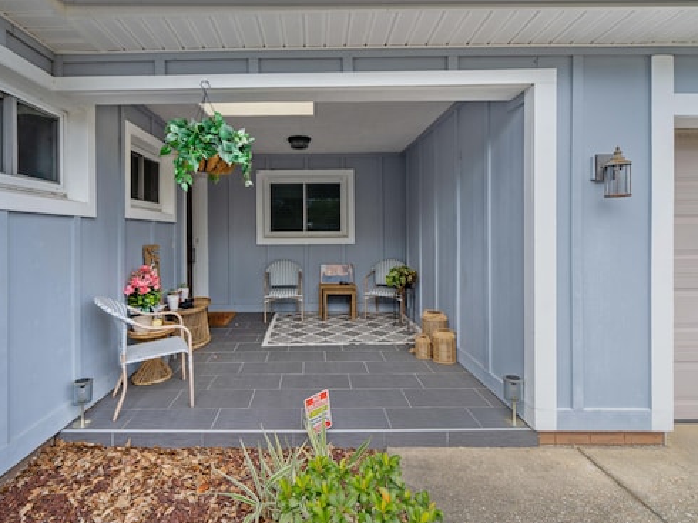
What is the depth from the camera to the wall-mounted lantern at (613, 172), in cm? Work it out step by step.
Edges: (617, 146), (617, 198)
True size parallel to the image plane: about 28.4 cm
Size in the image = 198 - 146 = 52 px
Focal length: about 370 px
Depth = focal length * true size / size in the image = 370 * 28.4 / 52 = 202.1 cm
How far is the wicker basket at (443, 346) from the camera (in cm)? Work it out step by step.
Edges: (444, 328), (444, 364)
True size parallel to the image plane: about 31.6 cm
Size in the image = 364 - 328 = 36 px
Depth = focal length * true size / size in the image = 370 * 31.6 / 36 = 324.8 cm
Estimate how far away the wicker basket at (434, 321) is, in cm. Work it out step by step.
Edges: (420, 324), (448, 324)
True size parallel to the image plane: about 26.0 cm
Size in the image = 448 - 420 = 28 px
Depth = focal length * true size / size in the image = 370 * 26.0 / 28 = 343.6 cm
